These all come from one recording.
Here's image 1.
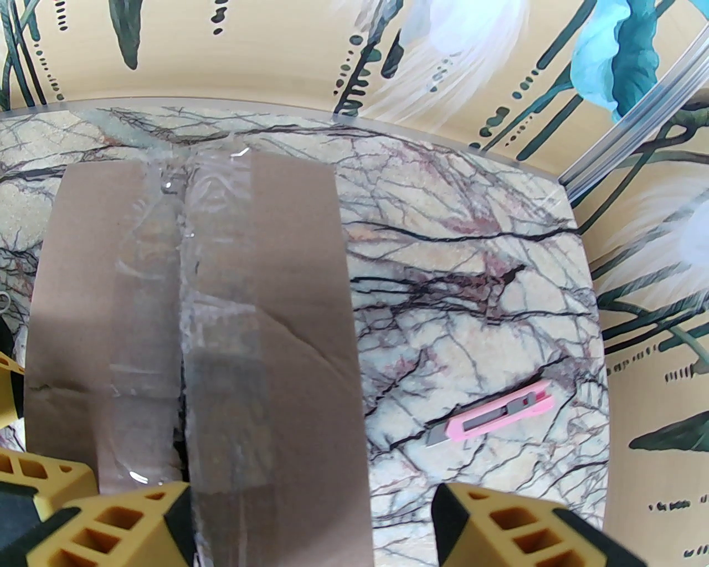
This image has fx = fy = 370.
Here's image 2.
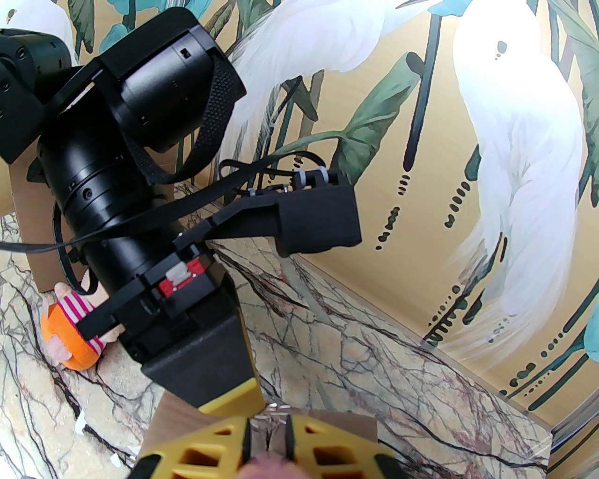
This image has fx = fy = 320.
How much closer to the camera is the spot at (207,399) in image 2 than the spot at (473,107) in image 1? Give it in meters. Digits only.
0.259
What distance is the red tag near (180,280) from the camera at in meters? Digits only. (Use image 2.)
0.122
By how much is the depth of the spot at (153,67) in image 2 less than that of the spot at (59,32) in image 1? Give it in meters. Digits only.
0.126
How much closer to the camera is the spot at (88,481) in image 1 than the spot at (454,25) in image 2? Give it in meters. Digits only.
0.190
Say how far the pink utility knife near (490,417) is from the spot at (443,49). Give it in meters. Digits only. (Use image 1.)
0.388
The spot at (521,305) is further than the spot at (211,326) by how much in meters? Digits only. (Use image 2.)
0.198
